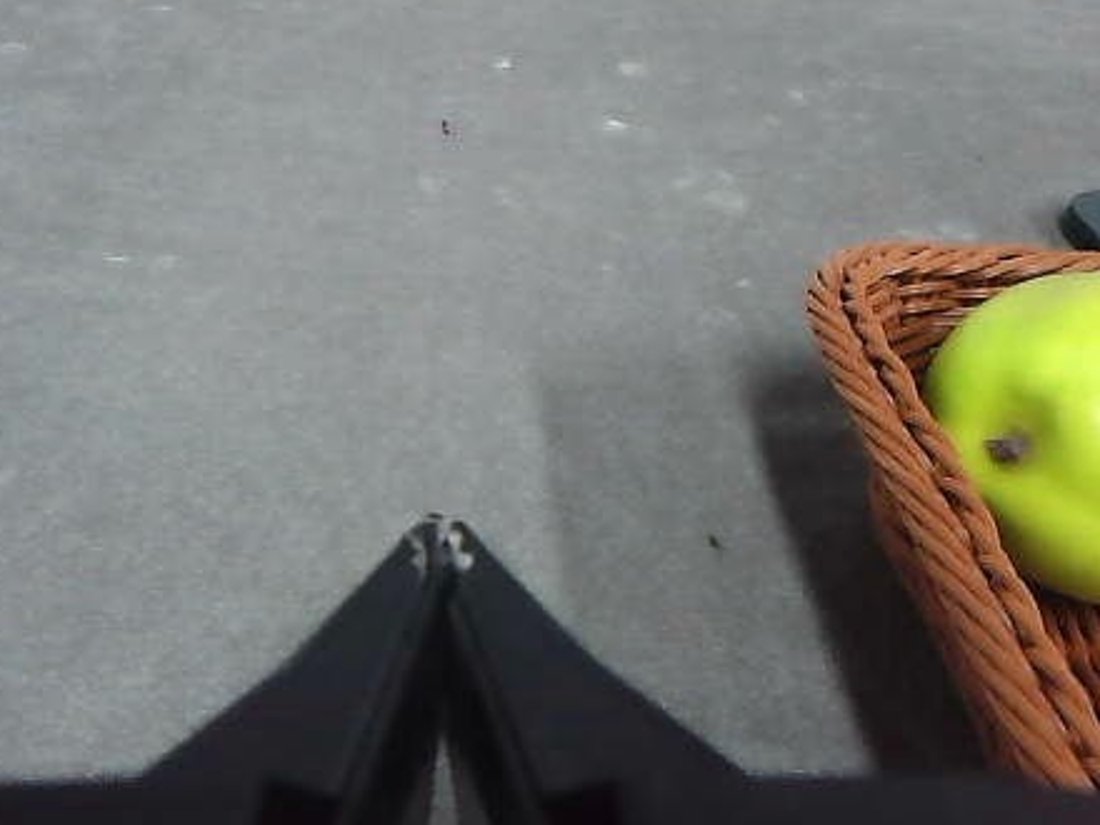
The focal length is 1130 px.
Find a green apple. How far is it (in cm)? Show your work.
Position in the image: (1076, 391)
Edge pixels: (1073, 273), (1073, 596)
Span in the image = 596 - 273 = 323 px
Actual span ≈ 7.0 cm
Distance from the camera = focal length · actual span / span in the image = 1130 · 7.0 / 323 = 24.5 cm
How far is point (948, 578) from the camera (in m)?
0.208
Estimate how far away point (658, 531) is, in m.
0.297
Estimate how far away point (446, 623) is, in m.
0.112
